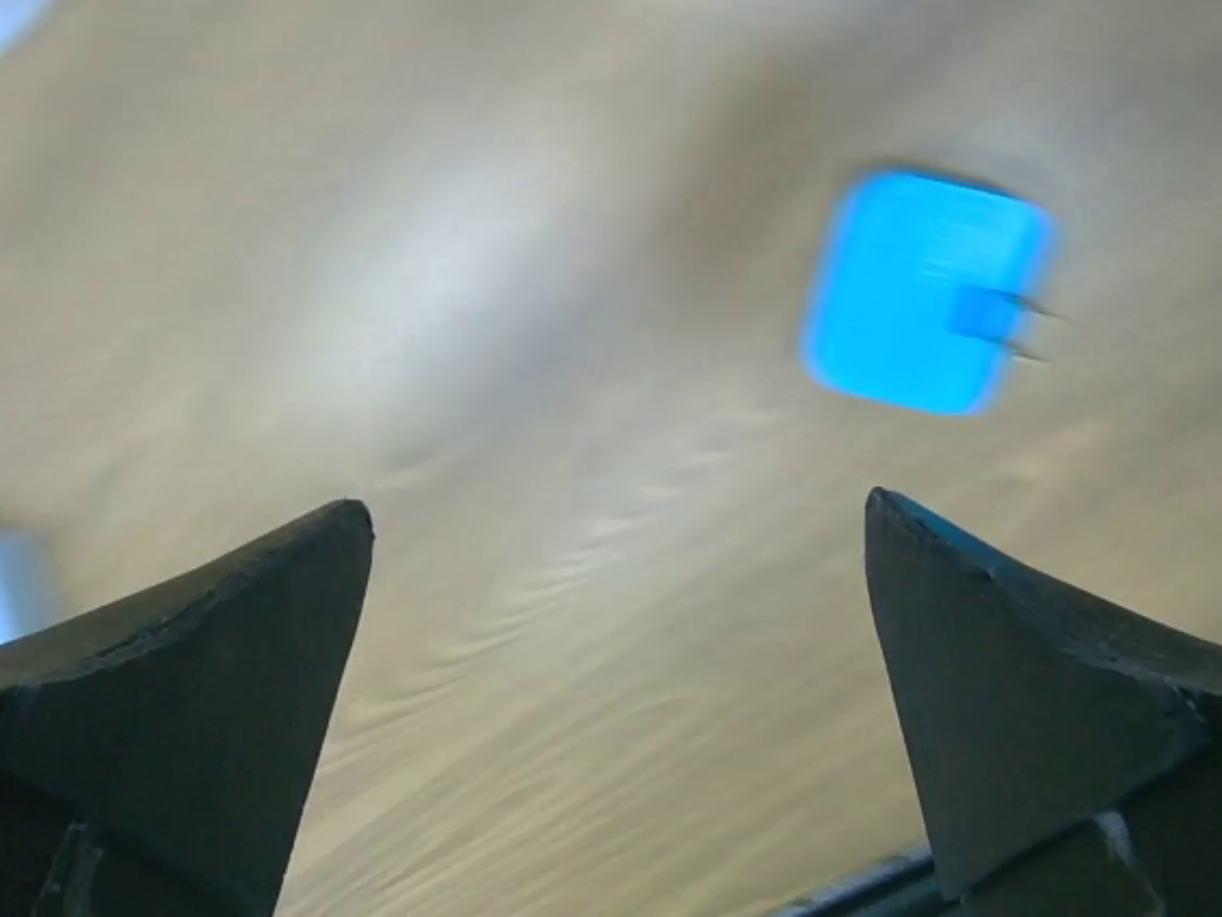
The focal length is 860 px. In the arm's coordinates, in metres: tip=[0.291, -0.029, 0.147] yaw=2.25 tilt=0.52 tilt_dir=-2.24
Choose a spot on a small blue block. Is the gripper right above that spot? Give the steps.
Small blue block: at (931, 267)
Where the gripper would land: (679, 318)
Offset right in the image ≈ 0.071 m
Offset up in the image ≈ 0.021 m
Image right, in the arm's axes = (cos(yaw), sin(yaw)) = (cos(2.25), sin(2.25)) = (-0.628, 0.778)
Image up, in the arm's axes = (-sin(yaw), cos(yaw)) = (-0.778, -0.628)
Move = offset right · image right + offset up · image up = 0.071 · (-0.628, 0.778) + 0.021 · (-0.778, -0.628) = (-0.061, 0.042) m
Target = tip + move = (0.291, -0.029) + (-0.061, 0.042) = (0.230, 0.013) m
Distance to move = √((-0.061)² + 0.042²) = 0.074 m
Lined up (within 0.02 m)? 0.074 ≥ 0.02, so no
